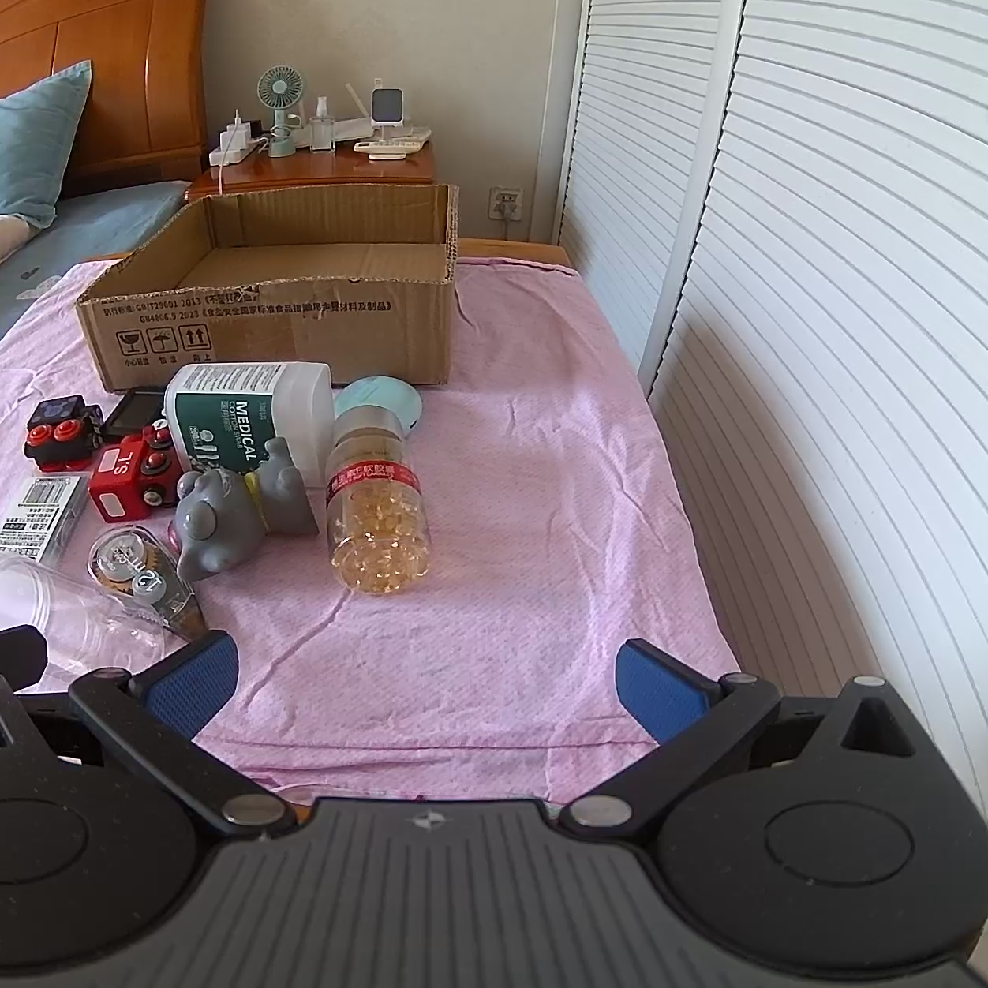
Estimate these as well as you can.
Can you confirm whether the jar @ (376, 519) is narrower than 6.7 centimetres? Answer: yes
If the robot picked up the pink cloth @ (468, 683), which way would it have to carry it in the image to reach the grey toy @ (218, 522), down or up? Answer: up
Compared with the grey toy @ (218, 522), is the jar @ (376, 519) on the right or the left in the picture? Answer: right
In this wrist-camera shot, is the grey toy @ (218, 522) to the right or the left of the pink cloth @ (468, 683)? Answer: left
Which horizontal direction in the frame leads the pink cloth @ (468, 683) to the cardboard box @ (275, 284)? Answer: left
